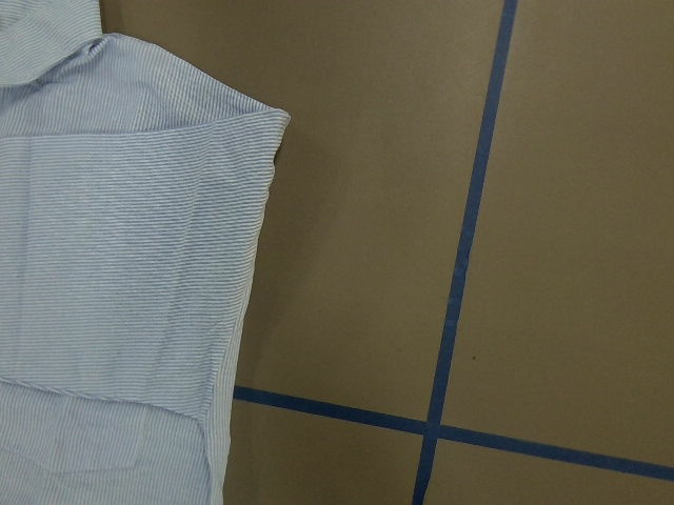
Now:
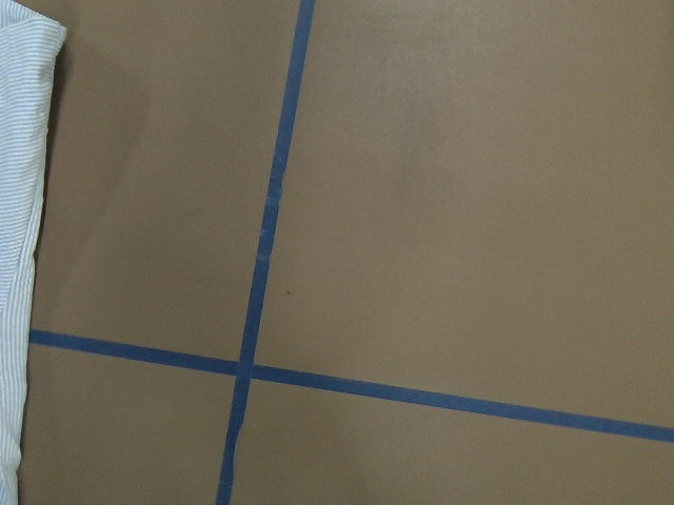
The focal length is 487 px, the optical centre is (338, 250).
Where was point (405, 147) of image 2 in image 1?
[582, 226]
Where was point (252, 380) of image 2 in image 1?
[438, 439]
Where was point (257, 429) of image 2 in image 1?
[443, 487]
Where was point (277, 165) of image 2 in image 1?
[464, 240]
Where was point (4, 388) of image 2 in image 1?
[216, 442]
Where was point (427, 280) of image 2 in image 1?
[603, 349]
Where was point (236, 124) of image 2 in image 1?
[428, 202]
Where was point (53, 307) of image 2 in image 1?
[256, 365]
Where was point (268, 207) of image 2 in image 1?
[455, 278]
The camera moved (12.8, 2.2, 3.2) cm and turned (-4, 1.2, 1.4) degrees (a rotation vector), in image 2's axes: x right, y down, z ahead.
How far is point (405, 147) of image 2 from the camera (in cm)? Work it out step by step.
In image 1: (582, 226)
Lens distortion: small
With the camera's turn undone = (582, 226) rotated by (4, -1.2, -1.4) degrees = (570, 186)
Disparity in x = 570 − 405 = 165 px
Pixels from centre = 570 − 338 = 232 px
Depth = (focal length × move right − pixels from centre × move ahead) / disparity = (487 × 12.8 − 232 × 3.2) / 165 = (6233.6 − 742.4) / 165 = 5491.2 / 165 = 33.3 cm
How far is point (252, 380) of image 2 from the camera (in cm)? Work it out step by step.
In image 1: (438, 439)
Lens distortion: small
With the camera's turn undone = (438, 439) rotated by (4, -1.2, -1.4) degrees = (429, 398)
Disparity in x = 429 − 252 = 177 px
Pixels from centre = 429 − 338 = 91 px
Depth = (focal length × move right − pixels from centre × move ahead) / disparity = (487 × 12.8 − 91 × 3.2) / 177 = (6233.6 − 291.2) / 177 = 5942.4 / 177 = 33.6 cm
